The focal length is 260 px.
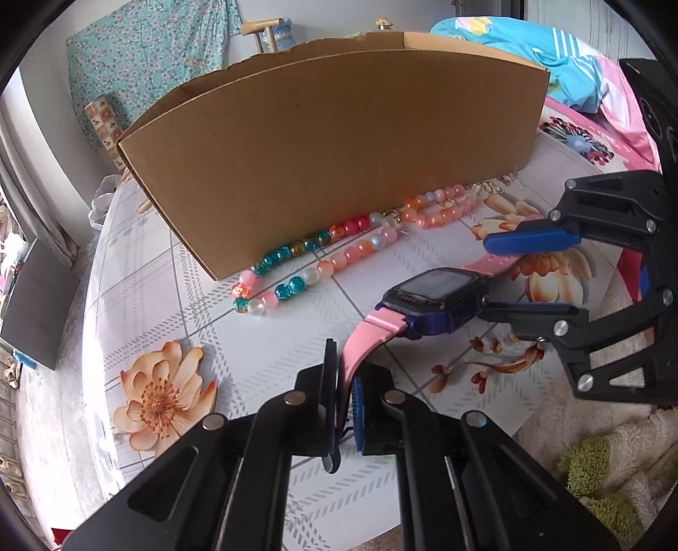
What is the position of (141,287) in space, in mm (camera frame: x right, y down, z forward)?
(-169, 3, 176)

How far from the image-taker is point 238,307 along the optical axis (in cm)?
14.6

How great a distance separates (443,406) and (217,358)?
12.6 centimetres

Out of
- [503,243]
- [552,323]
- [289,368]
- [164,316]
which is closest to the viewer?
[552,323]

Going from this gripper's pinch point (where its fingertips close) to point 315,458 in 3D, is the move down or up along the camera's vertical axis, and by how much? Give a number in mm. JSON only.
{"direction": "down", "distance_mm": 48}

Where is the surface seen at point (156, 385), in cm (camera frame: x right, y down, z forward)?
(-11.7, 6.5, 12.7)

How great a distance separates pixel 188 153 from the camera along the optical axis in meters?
0.093

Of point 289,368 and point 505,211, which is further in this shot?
point 505,211

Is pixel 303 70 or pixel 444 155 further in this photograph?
pixel 444 155

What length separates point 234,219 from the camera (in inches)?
5.25

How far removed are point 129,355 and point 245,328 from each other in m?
0.103

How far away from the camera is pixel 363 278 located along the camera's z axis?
0.509 feet

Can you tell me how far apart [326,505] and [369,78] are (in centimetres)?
19.9

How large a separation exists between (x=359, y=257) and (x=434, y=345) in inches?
2.78

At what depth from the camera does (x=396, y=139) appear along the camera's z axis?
0.422 feet

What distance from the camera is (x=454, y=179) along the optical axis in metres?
0.174

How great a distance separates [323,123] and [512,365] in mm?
156

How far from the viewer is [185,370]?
13.3cm

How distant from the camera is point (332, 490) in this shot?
9.3cm

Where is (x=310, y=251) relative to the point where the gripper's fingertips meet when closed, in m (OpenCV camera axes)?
(-0.019, -0.056, 0.039)

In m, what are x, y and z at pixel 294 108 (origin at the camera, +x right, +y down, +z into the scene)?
(-0.020, -0.078, 0.095)

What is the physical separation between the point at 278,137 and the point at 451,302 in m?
0.104

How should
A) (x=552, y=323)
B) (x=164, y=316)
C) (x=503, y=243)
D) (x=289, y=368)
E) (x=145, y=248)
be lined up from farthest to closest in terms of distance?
1. (x=145, y=248)
2. (x=164, y=316)
3. (x=289, y=368)
4. (x=503, y=243)
5. (x=552, y=323)

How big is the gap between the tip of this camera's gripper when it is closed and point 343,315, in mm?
21

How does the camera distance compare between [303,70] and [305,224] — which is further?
[305,224]

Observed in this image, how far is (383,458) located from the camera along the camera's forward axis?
0.100 meters

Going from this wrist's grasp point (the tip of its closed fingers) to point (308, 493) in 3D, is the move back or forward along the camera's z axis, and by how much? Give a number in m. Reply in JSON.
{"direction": "back", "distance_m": 0.038}
